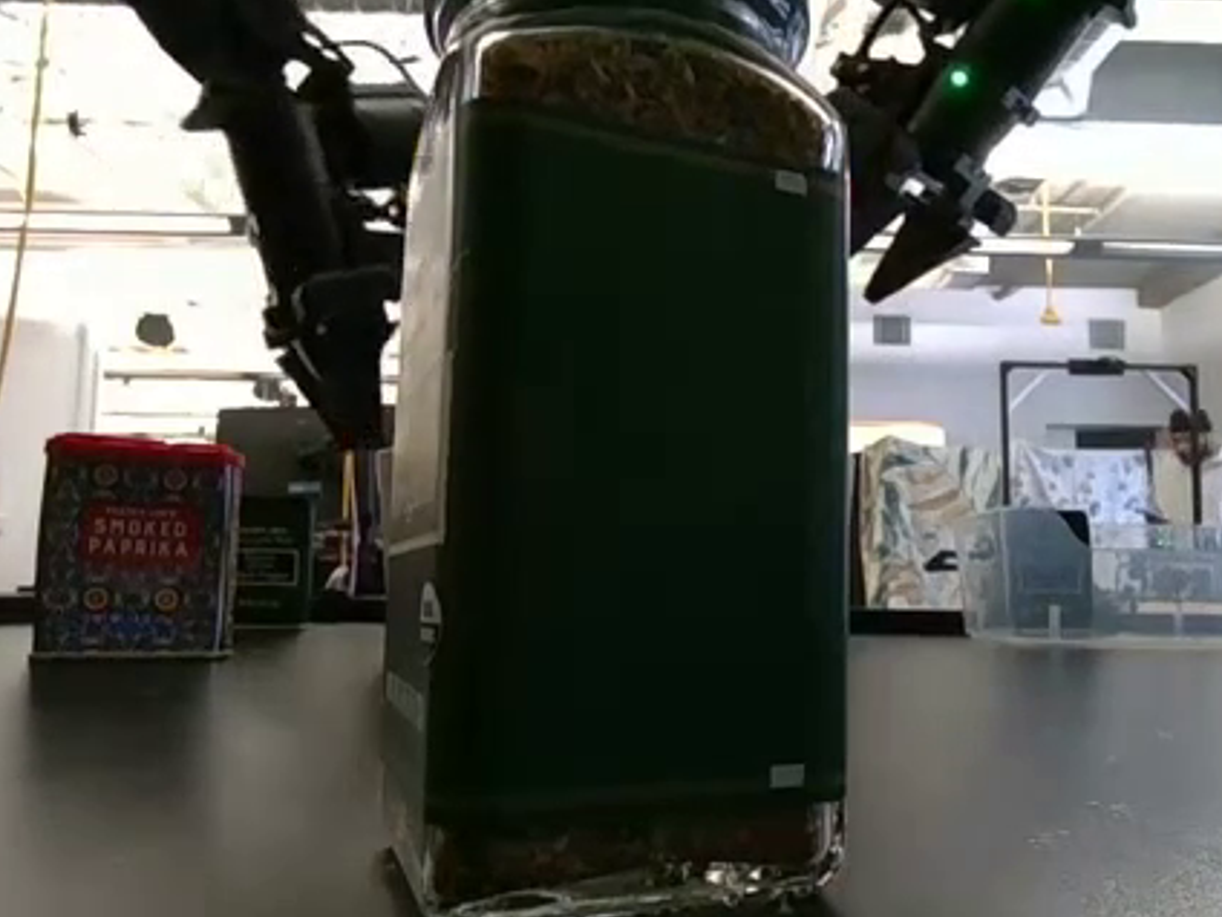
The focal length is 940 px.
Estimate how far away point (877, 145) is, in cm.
48.7
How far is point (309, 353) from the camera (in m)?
0.53
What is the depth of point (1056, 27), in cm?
50.8
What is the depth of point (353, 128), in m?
0.58
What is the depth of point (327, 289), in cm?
49.7
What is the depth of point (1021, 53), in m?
0.51
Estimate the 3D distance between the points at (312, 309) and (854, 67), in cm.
34.0
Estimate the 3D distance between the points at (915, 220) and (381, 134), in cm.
34.4
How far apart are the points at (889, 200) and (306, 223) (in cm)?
33.5
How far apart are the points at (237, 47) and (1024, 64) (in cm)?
43.8
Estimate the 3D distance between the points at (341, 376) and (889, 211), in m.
0.33
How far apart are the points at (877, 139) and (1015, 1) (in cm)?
11.6
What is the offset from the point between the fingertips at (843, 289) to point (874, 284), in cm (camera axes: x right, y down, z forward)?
2.6, -0.9, 2.4
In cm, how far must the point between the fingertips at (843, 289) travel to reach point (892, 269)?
4.3
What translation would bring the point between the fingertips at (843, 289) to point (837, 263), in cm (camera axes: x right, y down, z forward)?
-1.1, -0.7, -4.2
